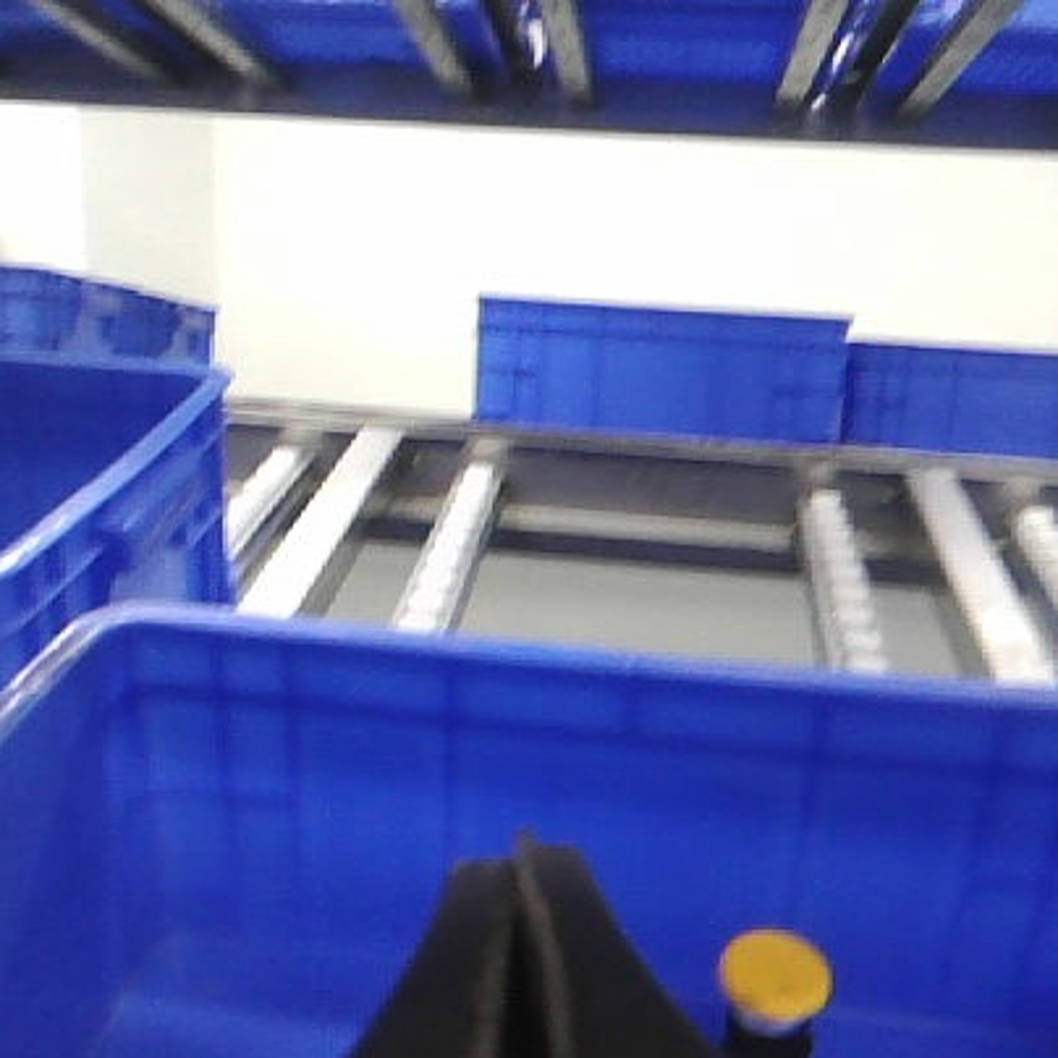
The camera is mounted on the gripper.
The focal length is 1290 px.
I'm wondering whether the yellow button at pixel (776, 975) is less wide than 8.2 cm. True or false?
True.
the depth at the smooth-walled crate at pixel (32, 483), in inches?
33.4
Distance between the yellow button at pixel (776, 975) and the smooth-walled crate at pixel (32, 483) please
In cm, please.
59.9
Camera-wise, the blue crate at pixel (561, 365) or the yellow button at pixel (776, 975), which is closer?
yellow button
